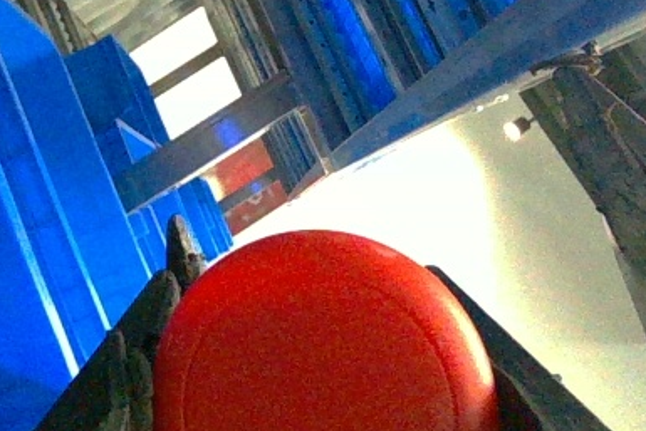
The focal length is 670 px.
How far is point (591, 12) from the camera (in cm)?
19.2
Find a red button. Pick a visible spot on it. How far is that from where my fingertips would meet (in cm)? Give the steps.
Where the fingertips would meet: pixel (286, 290), depth ~ 10.2 cm
Red button: pixel (324, 393), depth ~ 6.8 cm
Ahead = object depth - fingertip depth = 6.8 - 10.2 = -3.4 cm
Right of the fingertips ~ 0.1 cm
Down from the fingertips ~ 0.3 cm
Total distance = sqrt(ahead**2 + right**2 + down**2) = sqrt((-3.4)**2 + 0.1**2 + 0.3**2) = 3.4 cm
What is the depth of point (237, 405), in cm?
6.9
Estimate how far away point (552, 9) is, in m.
0.214
